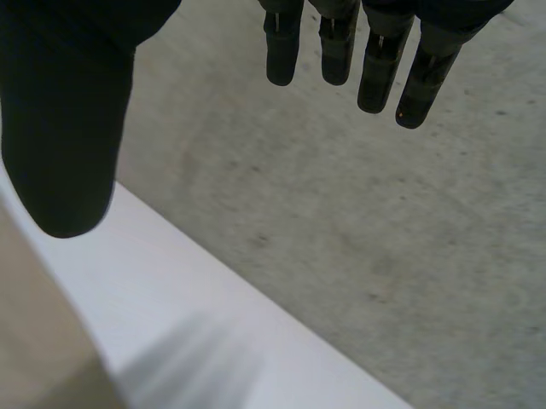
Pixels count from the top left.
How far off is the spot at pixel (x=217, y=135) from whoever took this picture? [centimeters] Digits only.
58.6

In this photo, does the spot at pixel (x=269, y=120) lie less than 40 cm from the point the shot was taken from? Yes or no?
no

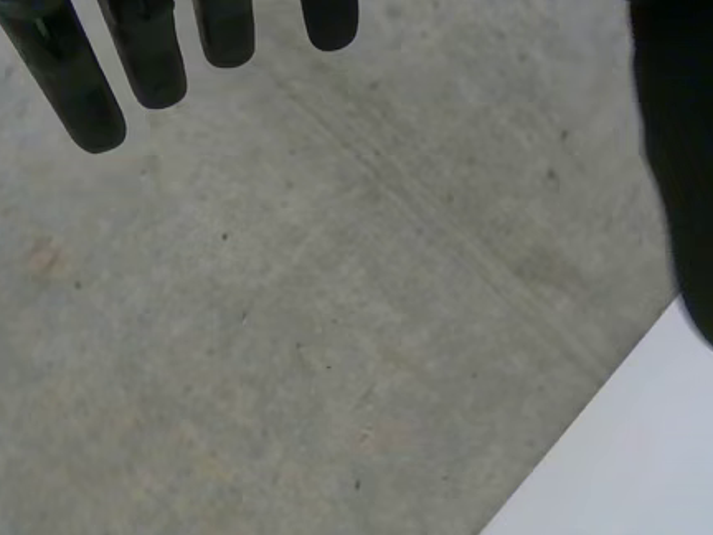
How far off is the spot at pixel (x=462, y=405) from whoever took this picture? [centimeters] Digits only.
53.5

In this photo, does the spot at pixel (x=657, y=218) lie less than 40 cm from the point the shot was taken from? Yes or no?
no

